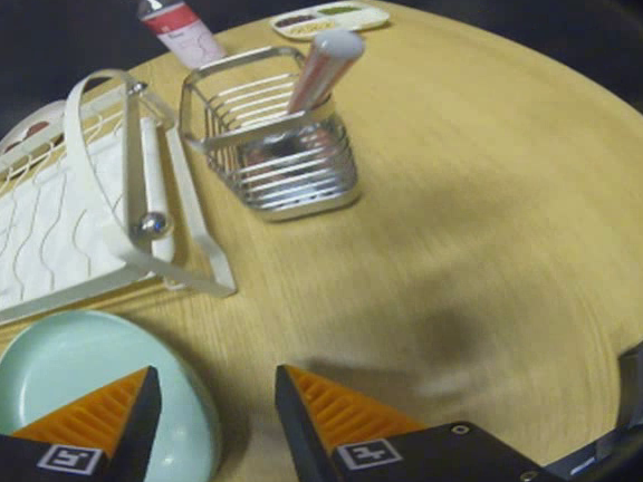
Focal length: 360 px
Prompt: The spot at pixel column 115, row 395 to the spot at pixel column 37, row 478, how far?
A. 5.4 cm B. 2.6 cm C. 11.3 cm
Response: A. 5.4 cm

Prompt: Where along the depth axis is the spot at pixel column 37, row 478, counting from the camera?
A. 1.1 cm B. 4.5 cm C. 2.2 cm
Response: B. 4.5 cm

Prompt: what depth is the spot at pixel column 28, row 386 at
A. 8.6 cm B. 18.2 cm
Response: B. 18.2 cm

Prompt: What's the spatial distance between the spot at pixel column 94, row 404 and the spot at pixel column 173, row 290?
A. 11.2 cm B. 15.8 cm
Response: B. 15.8 cm

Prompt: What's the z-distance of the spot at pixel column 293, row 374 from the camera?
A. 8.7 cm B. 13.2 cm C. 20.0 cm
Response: B. 13.2 cm

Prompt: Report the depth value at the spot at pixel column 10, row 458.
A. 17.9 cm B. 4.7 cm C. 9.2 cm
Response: B. 4.7 cm

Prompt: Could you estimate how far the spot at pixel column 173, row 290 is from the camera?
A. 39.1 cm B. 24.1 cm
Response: B. 24.1 cm

